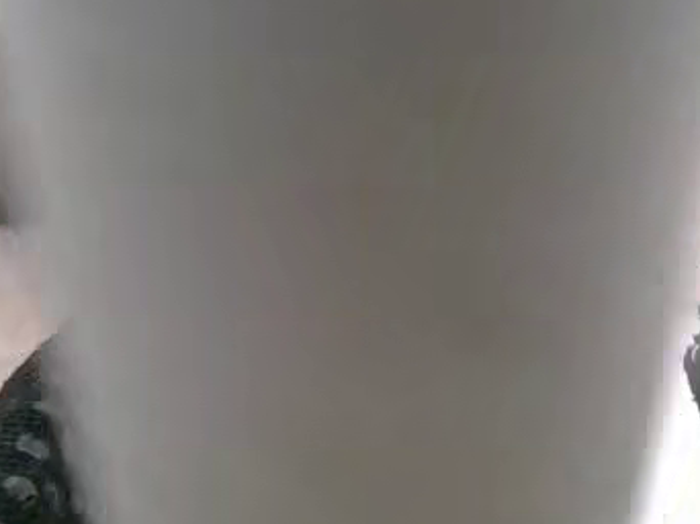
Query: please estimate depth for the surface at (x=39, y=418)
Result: From where the picture was taken, the surface at (x=39, y=418) is about 7.0 centimetres away.
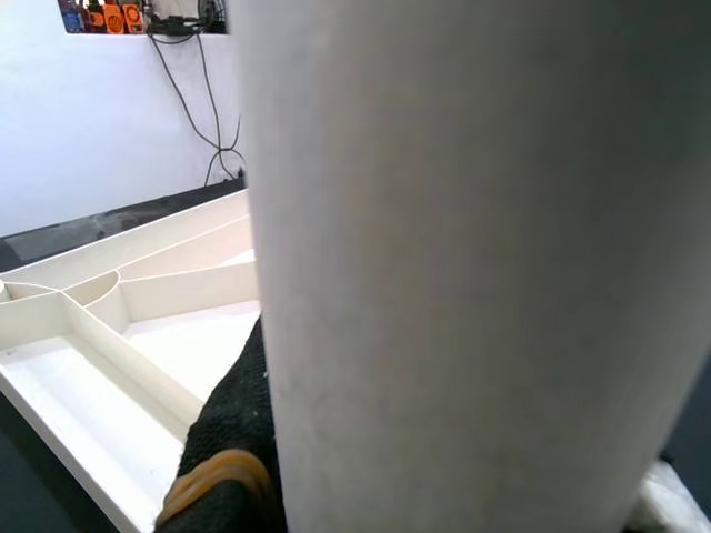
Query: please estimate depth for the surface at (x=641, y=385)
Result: From where the picture was taken, the surface at (x=641, y=385) is about 6.2 centimetres away.
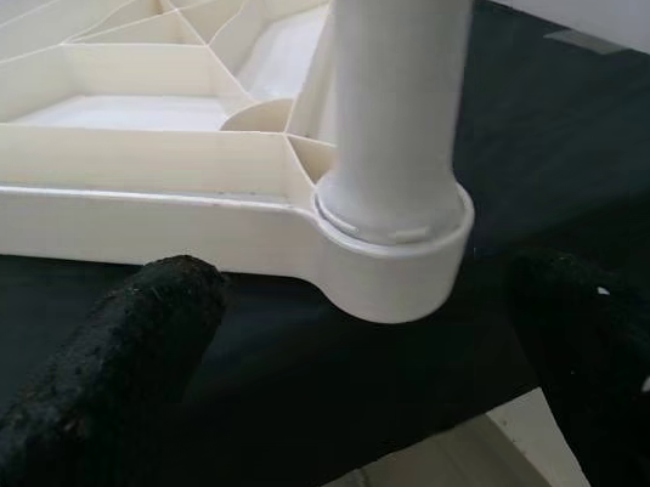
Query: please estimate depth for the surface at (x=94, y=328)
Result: From where the picture was taken, the surface at (x=94, y=328) is about 6.7 centimetres away.
